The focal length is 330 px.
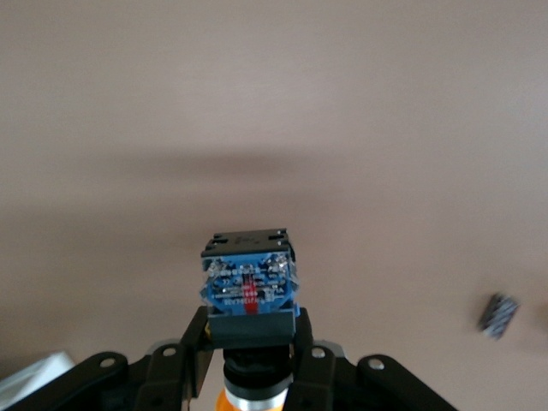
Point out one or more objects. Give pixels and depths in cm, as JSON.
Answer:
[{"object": "button", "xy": [249, 283], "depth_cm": 13.3}]

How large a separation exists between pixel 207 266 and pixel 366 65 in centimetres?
35.8

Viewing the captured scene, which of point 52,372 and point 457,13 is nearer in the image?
point 457,13

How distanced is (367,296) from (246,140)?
28.0cm

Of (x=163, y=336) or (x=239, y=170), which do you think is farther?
(x=163, y=336)

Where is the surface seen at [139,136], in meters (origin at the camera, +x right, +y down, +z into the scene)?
(-0.164, -0.085, 0.398)

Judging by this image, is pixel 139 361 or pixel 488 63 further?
pixel 488 63

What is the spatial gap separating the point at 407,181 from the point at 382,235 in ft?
0.263

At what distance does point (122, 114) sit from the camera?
0.390m

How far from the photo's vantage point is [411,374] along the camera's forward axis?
0.102 meters

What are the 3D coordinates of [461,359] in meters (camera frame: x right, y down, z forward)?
(0.296, 0.243, 0.523)

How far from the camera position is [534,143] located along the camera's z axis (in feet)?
1.456

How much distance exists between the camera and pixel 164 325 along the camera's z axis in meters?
0.463

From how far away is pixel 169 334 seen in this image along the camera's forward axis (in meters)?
0.467

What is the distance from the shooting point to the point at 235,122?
1.325 ft

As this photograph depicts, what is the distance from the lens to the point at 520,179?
0.455 metres

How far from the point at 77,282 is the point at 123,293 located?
0.199ft

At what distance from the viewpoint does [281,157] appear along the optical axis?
1.375ft
